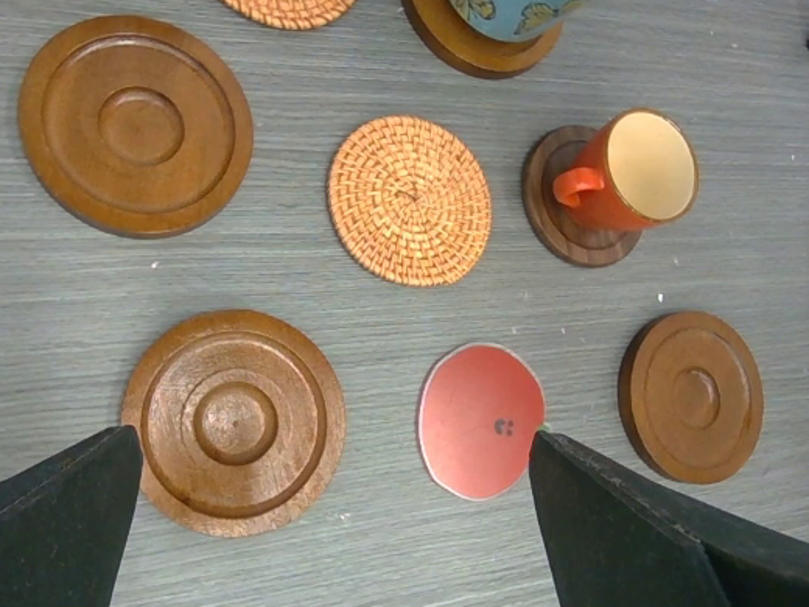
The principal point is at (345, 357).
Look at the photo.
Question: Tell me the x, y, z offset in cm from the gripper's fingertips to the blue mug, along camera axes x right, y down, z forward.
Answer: (9.5, -20.0, 20.7)

